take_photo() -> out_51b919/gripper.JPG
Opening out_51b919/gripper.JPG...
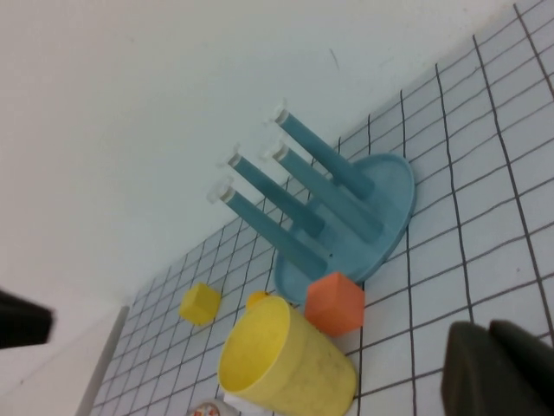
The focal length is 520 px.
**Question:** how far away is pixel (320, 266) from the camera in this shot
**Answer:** 45.8 cm

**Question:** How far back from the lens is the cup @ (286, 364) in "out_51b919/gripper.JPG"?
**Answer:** 31.8 cm

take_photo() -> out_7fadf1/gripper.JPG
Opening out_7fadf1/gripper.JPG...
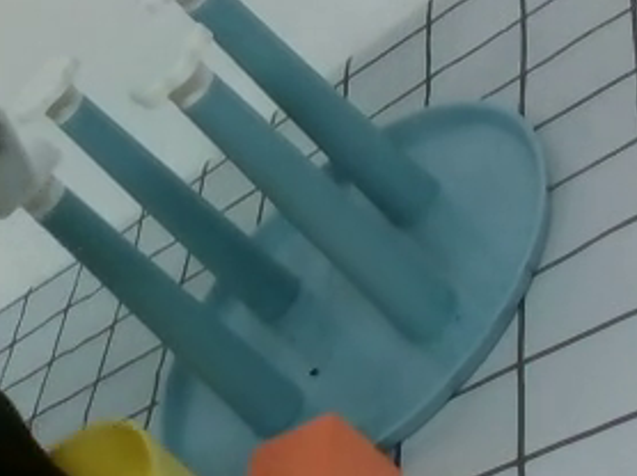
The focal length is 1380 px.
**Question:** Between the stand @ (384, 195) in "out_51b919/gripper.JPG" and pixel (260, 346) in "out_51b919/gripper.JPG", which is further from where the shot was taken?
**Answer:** The stand @ (384, 195) in "out_51b919/gripper.JPG"

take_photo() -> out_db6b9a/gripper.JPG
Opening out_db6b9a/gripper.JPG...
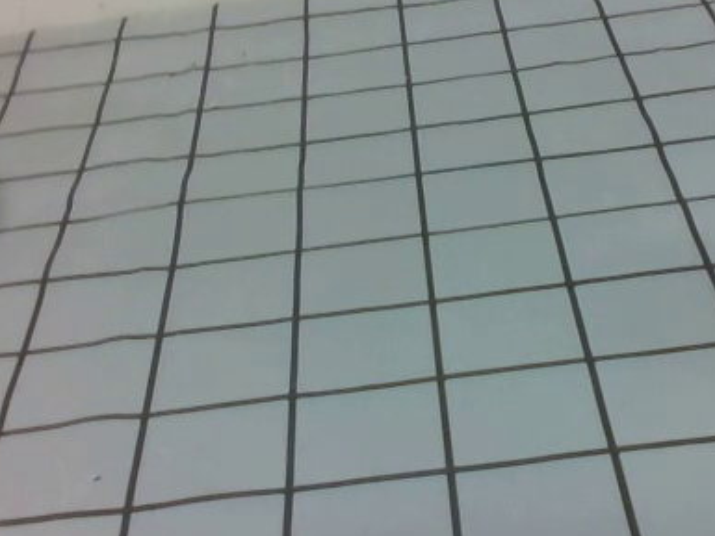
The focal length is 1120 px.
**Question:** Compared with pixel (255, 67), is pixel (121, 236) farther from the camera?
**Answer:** No

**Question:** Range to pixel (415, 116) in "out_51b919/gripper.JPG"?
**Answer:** 50.2 cm

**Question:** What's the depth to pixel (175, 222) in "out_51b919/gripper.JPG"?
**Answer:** 73.0 cm

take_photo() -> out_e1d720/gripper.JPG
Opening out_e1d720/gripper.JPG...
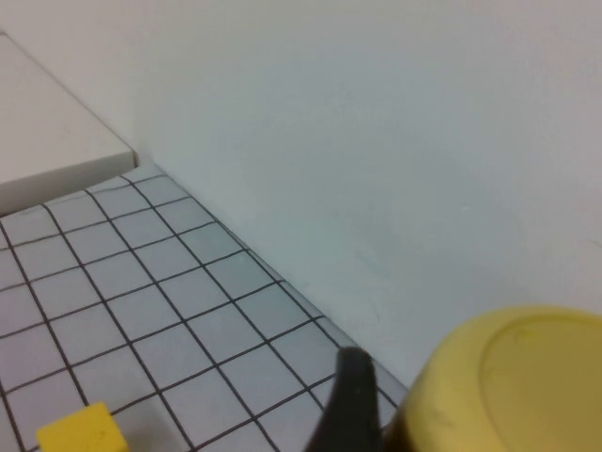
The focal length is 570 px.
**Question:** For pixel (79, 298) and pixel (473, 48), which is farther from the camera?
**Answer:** Pixel (79, 298)

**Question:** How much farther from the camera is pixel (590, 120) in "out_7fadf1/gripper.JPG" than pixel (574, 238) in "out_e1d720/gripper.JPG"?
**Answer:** 21.9 cm

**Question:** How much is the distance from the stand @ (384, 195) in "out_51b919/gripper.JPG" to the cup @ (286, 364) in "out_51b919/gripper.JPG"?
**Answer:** 19.7 cm

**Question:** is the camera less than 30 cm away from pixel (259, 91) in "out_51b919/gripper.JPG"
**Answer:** No

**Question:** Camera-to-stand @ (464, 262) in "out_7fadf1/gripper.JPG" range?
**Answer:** 44.5 cm

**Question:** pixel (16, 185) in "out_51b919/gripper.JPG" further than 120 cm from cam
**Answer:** No

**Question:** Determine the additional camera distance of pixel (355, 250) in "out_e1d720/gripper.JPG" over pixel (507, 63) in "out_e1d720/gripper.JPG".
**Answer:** 12.4 cm

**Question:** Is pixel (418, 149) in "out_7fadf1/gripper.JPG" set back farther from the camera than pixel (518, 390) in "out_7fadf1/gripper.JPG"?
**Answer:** Yes

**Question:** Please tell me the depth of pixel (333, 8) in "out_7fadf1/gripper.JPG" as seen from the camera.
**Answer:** 58.8 cm

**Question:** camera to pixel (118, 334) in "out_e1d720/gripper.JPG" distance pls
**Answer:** 39.4 cm

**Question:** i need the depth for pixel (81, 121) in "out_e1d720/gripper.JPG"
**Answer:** 66.3 cm

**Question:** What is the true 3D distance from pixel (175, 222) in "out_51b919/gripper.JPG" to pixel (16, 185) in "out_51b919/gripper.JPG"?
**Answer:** 21.9 cm

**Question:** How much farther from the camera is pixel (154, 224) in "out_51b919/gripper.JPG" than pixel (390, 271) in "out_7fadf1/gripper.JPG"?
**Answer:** 31.6 cm

